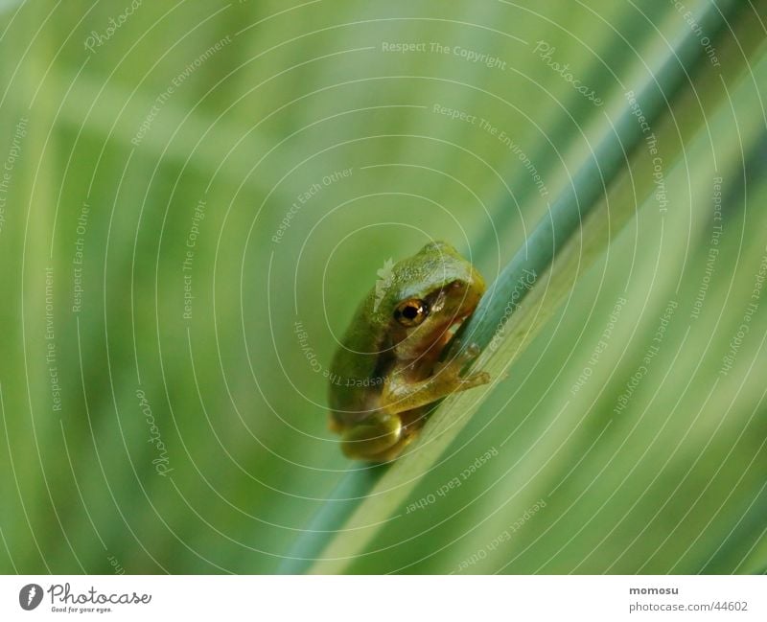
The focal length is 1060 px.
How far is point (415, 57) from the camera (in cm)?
9.4
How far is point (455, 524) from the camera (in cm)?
9.2
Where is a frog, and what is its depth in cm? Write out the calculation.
Position in the image: (404, 352)
Edge pixels: (352, 457), (453, 248)
Size in pixels = √((453 − 352)² + (457 − 248)²) = 232 px
Actual size ≈ 2.0 cm
Distance from the camera = focal length × actual size / size in pixels = 1060 × 2.0 / 232 = 9.1 cm
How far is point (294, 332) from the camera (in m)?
0.09
